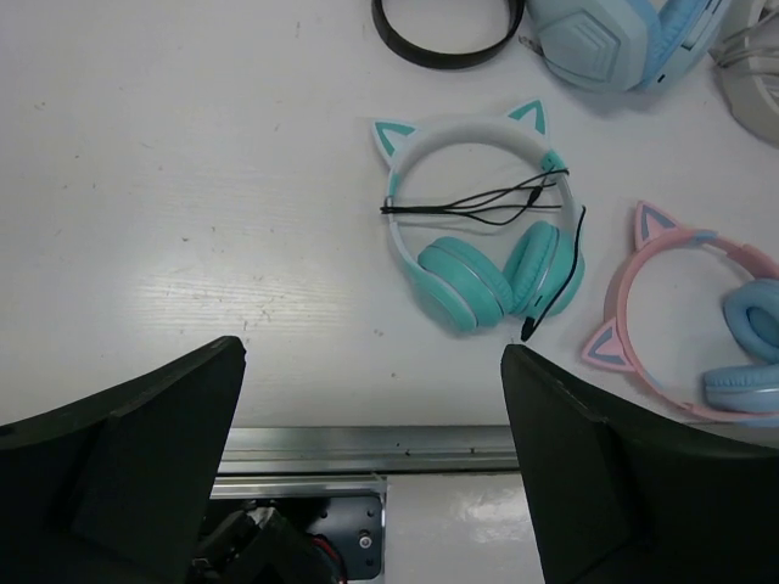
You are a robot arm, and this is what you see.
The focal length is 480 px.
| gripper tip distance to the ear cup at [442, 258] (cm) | 24.4 |
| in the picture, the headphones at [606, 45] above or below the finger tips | above |
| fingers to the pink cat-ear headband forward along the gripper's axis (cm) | 12.4 |
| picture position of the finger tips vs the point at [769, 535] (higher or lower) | higher |
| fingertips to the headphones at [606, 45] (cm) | 40.4 |
